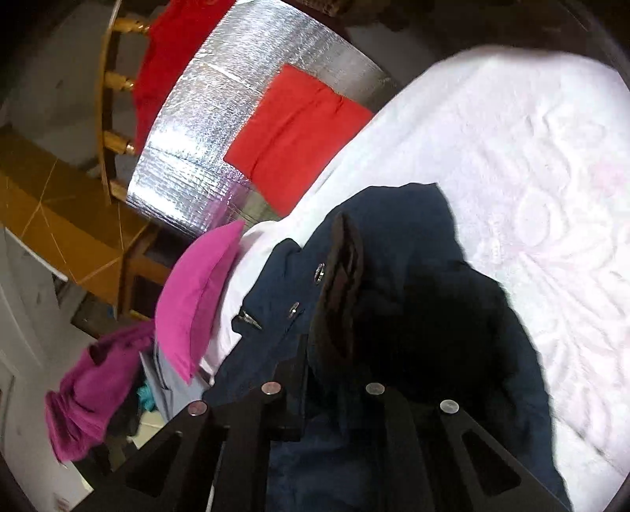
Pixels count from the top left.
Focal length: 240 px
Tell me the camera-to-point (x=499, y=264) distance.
Roughly 14.5 centimetres.
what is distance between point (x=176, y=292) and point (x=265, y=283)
They're about 35.0 centimetres apart.
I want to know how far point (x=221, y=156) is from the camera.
I'd say 79.7 centimetres.
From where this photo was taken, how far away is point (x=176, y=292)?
It's about 54.9 centimetres away.
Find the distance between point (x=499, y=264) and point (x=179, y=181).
That's roughly 105.7 centimetres.
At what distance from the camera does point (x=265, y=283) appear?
Point (x=265, y=283) sits about 35.7 centimetres away.
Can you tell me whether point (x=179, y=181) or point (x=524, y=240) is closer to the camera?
The closer one is point (x=524, y=240).
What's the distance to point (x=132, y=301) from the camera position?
90.6 centimetres from the camera.
